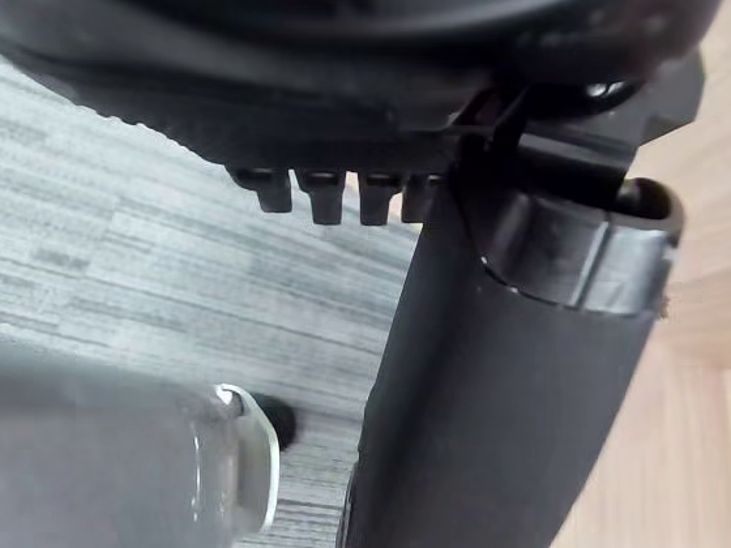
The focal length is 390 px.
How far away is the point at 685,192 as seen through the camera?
32.0 cm

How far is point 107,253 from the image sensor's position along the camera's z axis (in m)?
0.46

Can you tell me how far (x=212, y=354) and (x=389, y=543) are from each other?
1.455ft

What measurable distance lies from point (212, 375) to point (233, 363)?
2.5 centimetres

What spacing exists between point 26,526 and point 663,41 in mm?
155

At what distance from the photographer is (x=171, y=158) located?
51.5 centimetres

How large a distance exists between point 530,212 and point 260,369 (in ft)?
1.55

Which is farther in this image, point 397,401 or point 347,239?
point 347,239

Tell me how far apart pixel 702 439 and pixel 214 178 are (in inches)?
32.29

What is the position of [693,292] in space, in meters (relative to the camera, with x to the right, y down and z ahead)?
(0.371, 0.022, 0.419)

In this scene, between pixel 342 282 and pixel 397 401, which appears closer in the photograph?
pixel 397 401

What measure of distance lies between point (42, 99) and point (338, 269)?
419 mm

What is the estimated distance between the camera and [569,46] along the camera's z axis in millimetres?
41

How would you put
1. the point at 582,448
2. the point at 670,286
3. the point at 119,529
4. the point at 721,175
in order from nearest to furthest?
the point at 582,448
the point at 119,529
the point at 721,175
the point at 670,286

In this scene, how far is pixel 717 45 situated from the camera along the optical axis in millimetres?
232

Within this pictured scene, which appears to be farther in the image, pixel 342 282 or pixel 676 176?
pixel 342 282

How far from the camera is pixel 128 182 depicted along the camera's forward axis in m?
0.49

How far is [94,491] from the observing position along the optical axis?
12.0cm

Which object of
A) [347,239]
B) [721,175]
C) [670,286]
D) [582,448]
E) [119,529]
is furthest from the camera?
[347,239]

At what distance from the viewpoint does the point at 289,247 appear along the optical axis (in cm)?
52.7

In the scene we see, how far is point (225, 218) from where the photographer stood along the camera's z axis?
20.15 inches

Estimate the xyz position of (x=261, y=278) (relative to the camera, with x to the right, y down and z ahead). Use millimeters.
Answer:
(-134, 7, 503)

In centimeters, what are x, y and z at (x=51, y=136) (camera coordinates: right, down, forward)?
(-37.8, -16.6, 48.3)
